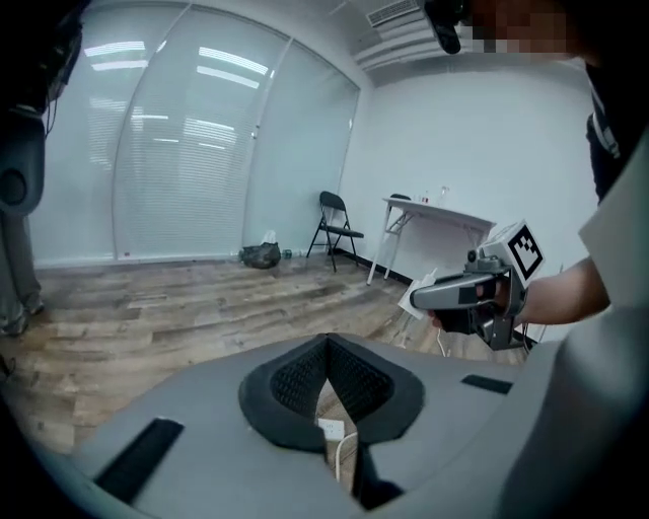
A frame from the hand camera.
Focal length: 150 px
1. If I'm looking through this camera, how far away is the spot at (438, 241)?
About 51.2 inches.
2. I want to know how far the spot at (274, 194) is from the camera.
About 54.3 inches.
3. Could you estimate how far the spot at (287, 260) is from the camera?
Roughly 63.0 inches.
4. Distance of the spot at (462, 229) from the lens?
43.9 inches or so.
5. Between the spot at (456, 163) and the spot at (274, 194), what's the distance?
Roughly 71.5 inches.
